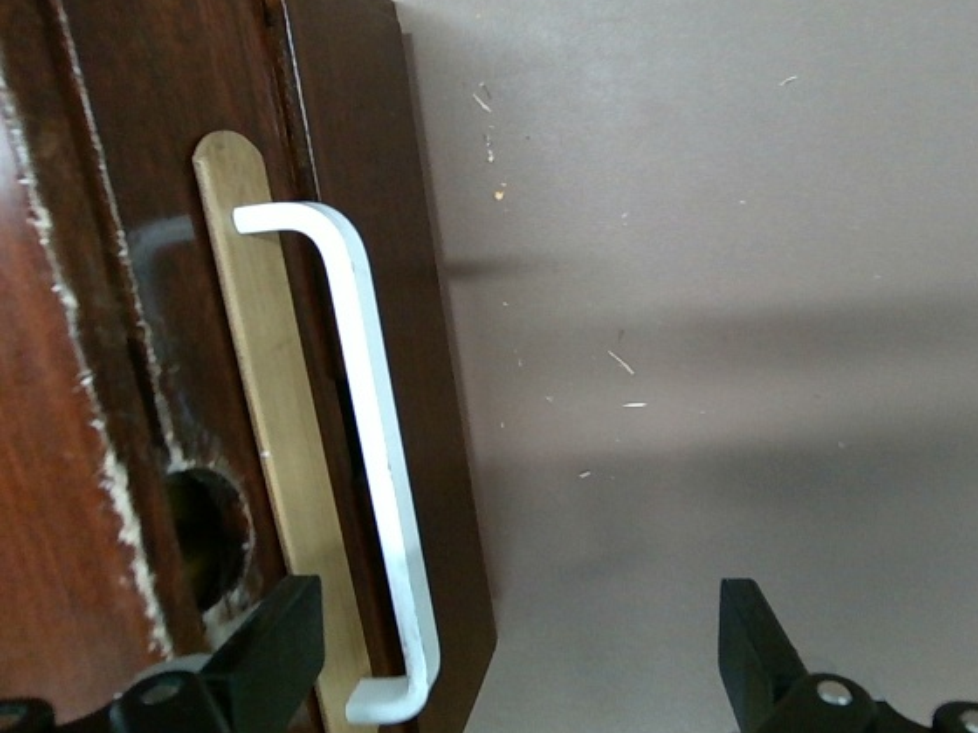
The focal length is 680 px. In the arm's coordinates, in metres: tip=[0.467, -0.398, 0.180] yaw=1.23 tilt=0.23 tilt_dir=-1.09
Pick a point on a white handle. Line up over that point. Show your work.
White handle: at (381, 700)
Spot straight below the gripper: (602, 366)
Gap right in the image ≈ -0.055 m
Gap up in the image ≈ -0.065 m
Image right, in the arm's axes = (cos(yaw), sin(yaw)) = (cos(1.23), sin(1.23)) = (0.334, 0.942)
Image up, in the arm's axes = (-sin(yaw), cos(yaw)) = (-0.942, 0.334)
Move = gap right × image right + gap up × image up = -0.055 × (0.334, 0.942) + (-0.065) × (-0.942, 0.334) = (0.043, -0.074) m
Goal = tip + move = (0.467, -0.398) + (0.043, -0.074) = (0.510, -0.472) m
Distance to move = √(0.043² + (-0.074)²) = 0.086 m
Lined up to begin with (within 0.02 m)? 0.086 ≥ 0.02, so no
